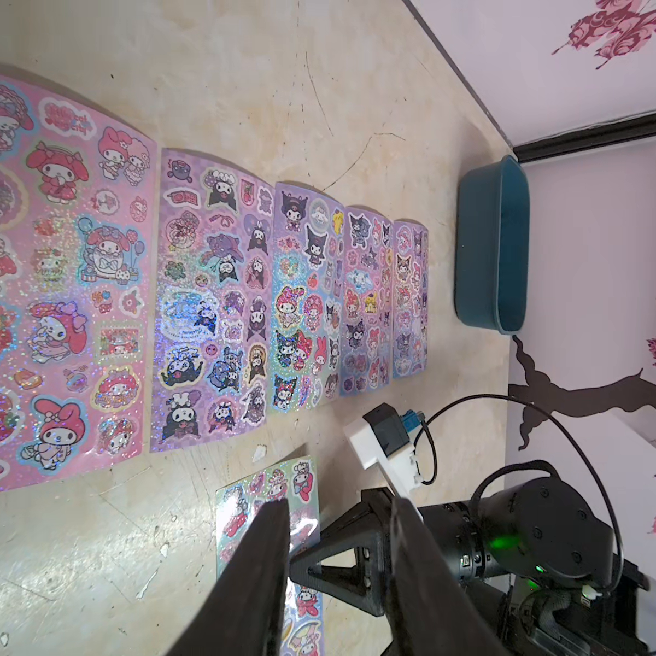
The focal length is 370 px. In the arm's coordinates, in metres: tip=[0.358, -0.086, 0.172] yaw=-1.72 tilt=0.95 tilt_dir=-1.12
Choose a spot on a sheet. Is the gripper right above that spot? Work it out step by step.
Sheet: pixel (31, 399)
Where the gripper would land: (115, 418)
Gap right in the image ≈ -0.035 m
Gap up in the image ≈ 0.015 m
Image right, in the arm's axes = (cos(yaw), sin(yaw)) = (cos(-1.72), sin(-1.72)) = (-0.149, -0.989)
Image up, in the arm's axes = (-sin(yaw), cos(yaw)) = (0.989, -0.149)
Move = gap right * image right + gap up * image up = -0.035 * (-0.149, -0.989) + 0.015 * (0.989, -0.149) = (0.020, 0.032) m
New position = tip + move = (0.358, -0.086) + (0.020, 0.032) = (0.378, -0.054) m
Length of the move = sqrt(0.020^2 + 0.032^2) = 0.038 m
Lined up (within 0.02 m)? 0.038 >= 0.02, so no
